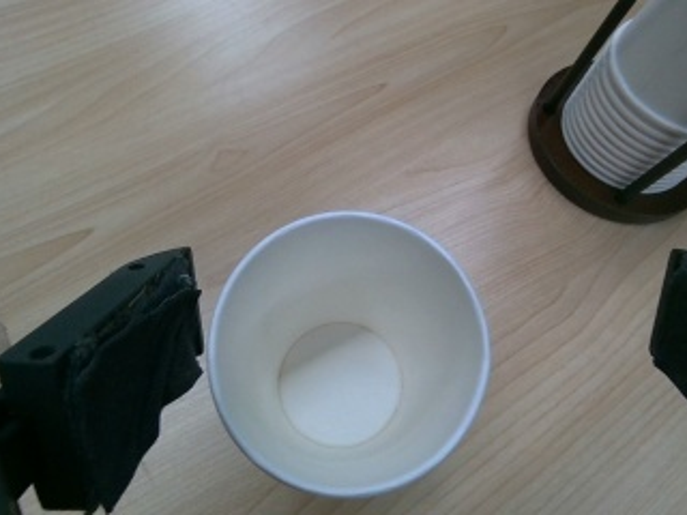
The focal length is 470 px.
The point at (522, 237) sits 9 in from the camera.
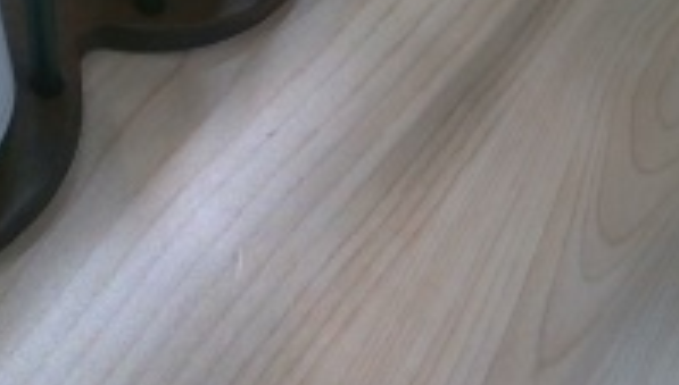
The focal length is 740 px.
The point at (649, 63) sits 10 in from the camera.
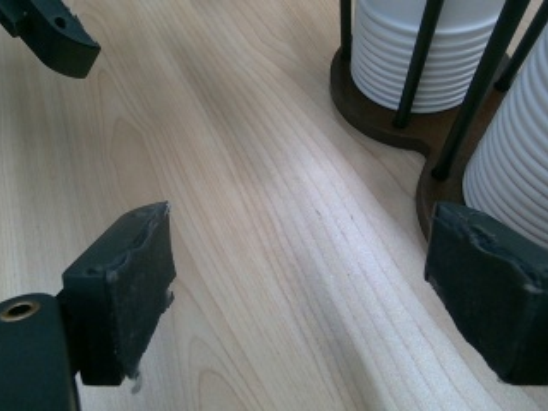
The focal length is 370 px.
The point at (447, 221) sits 3 in from the camera.
